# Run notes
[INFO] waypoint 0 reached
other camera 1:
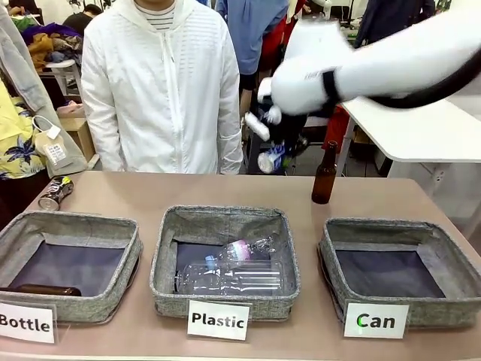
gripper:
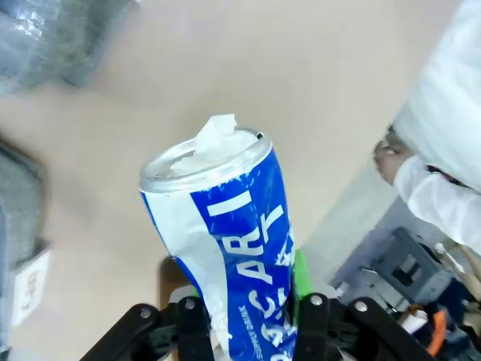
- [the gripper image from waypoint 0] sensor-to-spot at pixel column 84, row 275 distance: 33.2 centimetres
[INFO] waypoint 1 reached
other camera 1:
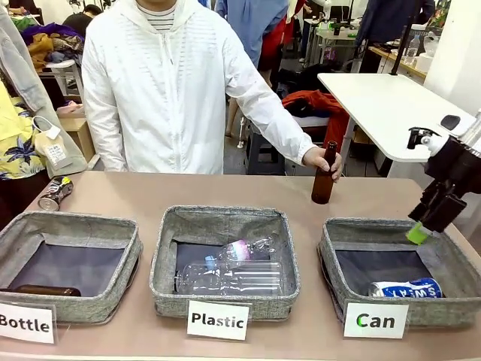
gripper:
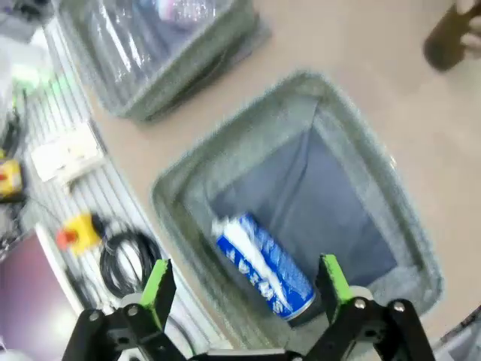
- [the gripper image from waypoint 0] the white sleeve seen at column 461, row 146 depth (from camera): 36.2 centimetres
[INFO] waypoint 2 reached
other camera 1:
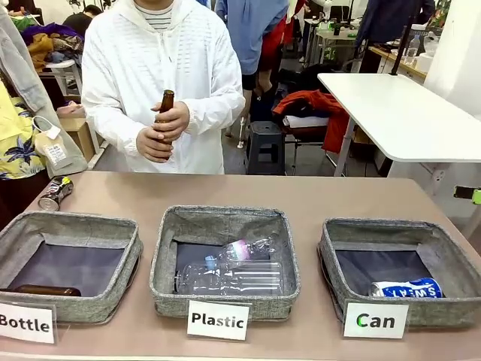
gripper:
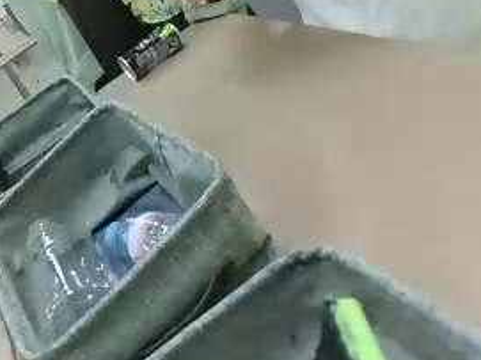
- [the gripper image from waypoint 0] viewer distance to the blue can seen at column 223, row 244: 9.9 centimetres
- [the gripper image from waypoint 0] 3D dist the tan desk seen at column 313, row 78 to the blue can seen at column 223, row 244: 23.8 centimetres
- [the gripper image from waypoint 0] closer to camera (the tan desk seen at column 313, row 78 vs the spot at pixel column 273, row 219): the spot at pixel column 273, row 219
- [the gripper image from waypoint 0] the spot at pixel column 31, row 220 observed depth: 24.3 centimetres
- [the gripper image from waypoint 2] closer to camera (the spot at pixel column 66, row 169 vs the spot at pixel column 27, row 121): the spot at pixel column 66, row 169
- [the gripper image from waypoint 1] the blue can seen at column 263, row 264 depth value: 28.3 centimetres
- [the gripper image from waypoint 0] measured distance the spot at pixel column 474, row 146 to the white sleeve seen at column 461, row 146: 2.7 centimetres
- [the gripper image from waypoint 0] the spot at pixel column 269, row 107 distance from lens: 29.1 centimetres
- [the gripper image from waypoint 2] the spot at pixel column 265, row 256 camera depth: 54.7 centimetres
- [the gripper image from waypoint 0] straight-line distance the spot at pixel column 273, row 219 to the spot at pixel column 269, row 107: 20.8 centimetres
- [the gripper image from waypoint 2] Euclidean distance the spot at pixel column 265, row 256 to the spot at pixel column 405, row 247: 12.1 centimetres
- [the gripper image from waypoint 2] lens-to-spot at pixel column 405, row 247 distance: 49.8 centimetres
